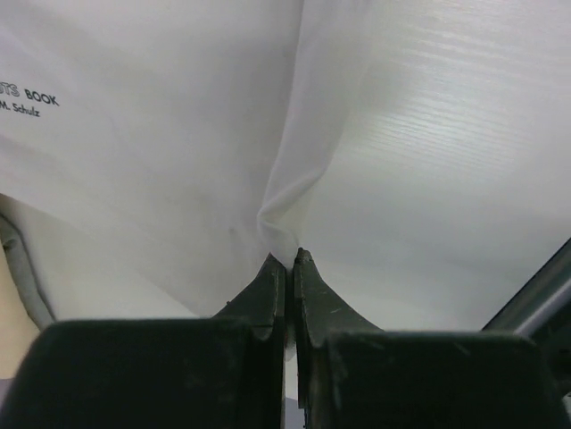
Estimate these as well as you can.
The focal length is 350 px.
Q1. What's the range from the camera to pixel (395,256)?
A1. approx. 21.2 centimetres

Q2. Note to self: check how much farther pixel (169,212) is from the camera than pixel (271,79).
A2. approx. 6.7 centimetres

Q3. Depth reading at pixel (272,290)?
A3. approx. 9.8 centimetres

Q4. Say the depth of pixel (10,144).
A4. approx. 20.1 centimetres

Q5. Can you tell if pixel (91,241) is closer to the camera than pixel (523,250)? (yes/no)
A5. no

